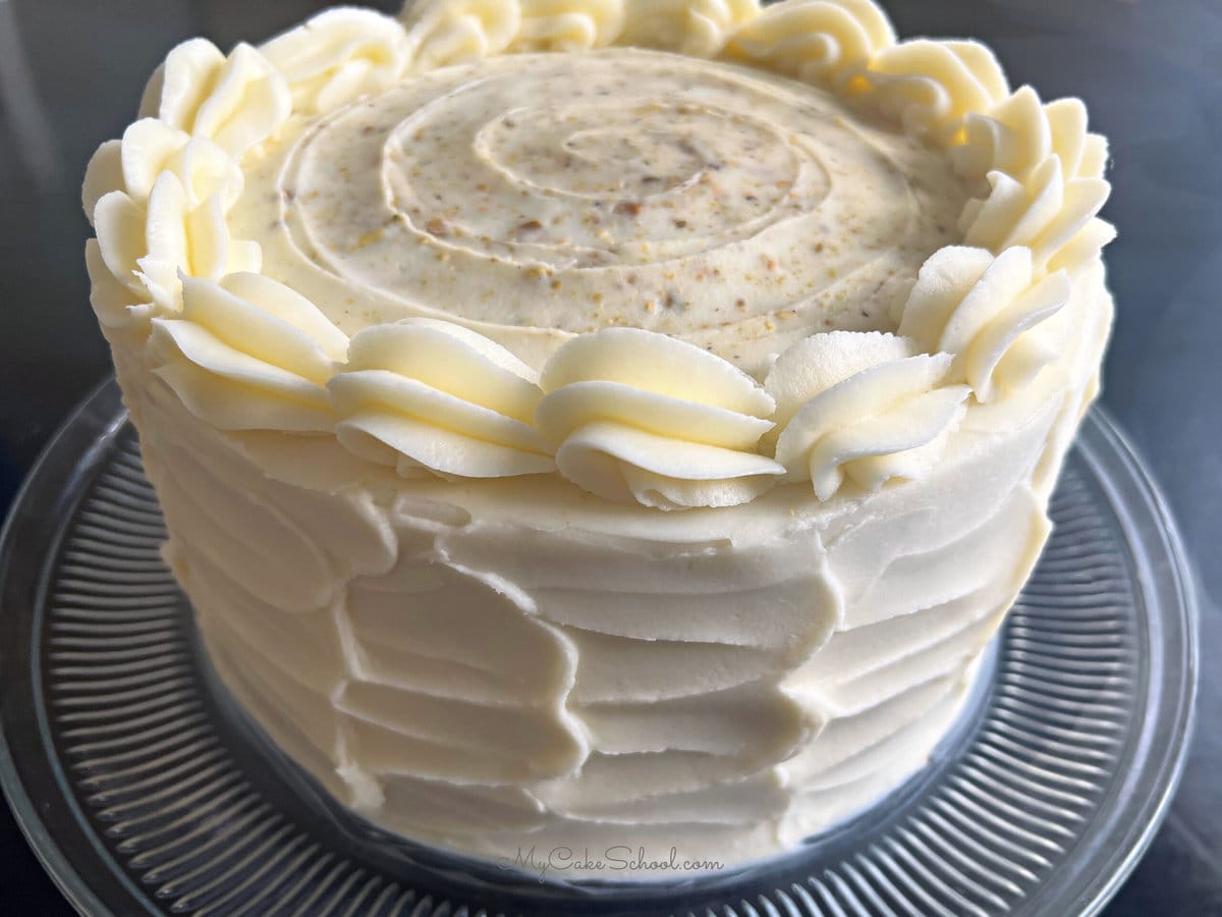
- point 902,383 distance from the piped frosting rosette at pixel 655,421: 5 centimeters
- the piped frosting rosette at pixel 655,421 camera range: 33 centimeters
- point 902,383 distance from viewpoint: 34 centimeters
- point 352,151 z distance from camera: 42 centimeters
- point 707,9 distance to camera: 48 centimeters
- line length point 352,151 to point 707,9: 11 centimeters
